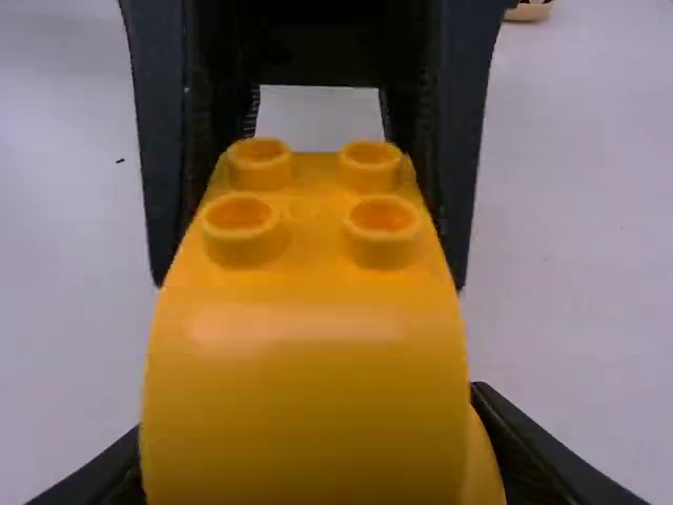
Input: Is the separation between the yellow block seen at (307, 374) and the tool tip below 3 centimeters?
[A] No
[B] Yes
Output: A
